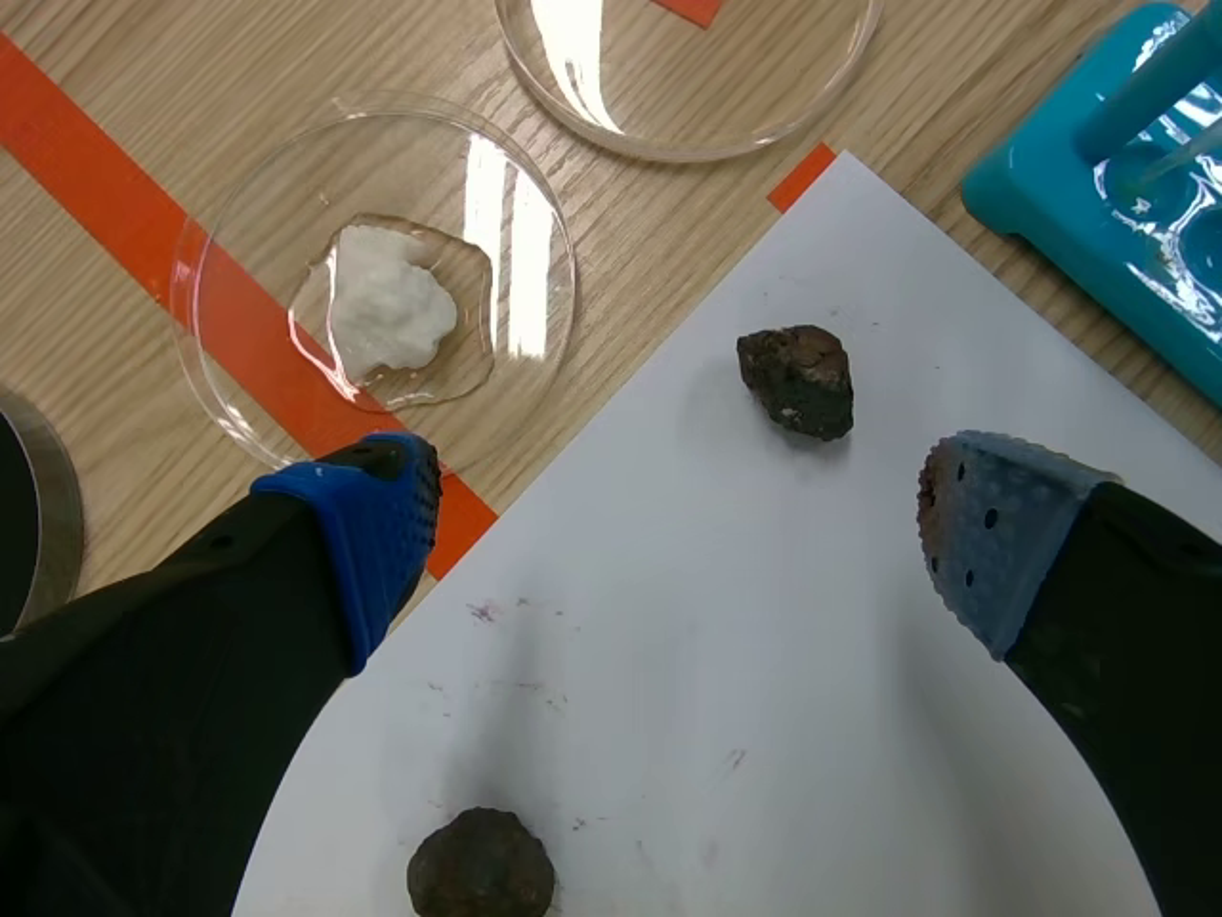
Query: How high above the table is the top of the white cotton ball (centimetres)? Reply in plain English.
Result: Measured up from the table, the highest point of the white cotton ball is at 1.5 centimeters.
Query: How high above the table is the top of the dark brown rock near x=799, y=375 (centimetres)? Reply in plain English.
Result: Measured up from the table, the highest point of the dark brown rock near x=799, y=375 is at 2.1 centimeters.
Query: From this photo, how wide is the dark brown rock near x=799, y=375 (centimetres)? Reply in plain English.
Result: The dark brown rock near x=799, y=375 is approximately 2.0 centimeters in width.
